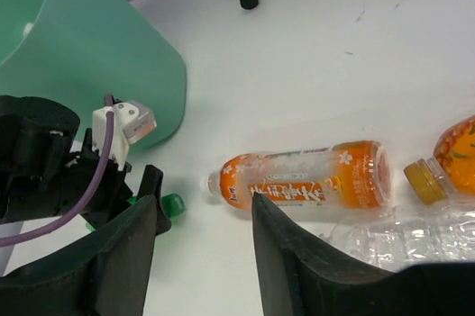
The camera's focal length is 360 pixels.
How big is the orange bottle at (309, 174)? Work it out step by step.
Real span: about 20.4 cm
Edge pixels: (209, 176), (388, 174)
Apparent span = sqrt((388 - 209)^2 + (176 - 174)^2) = 179 px
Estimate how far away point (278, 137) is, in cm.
45.3
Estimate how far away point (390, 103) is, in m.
0.384
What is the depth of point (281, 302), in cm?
8.5
